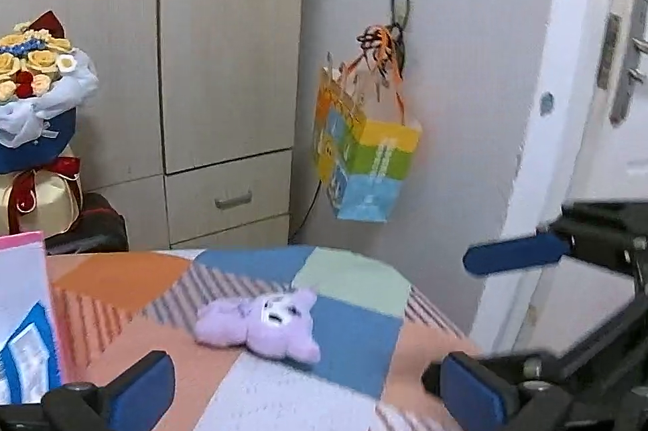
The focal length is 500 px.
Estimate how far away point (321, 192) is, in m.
1.240
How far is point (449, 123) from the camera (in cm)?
79.4
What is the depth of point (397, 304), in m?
0.521
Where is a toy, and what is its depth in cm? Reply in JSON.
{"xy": [272, 326], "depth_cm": 41.1}
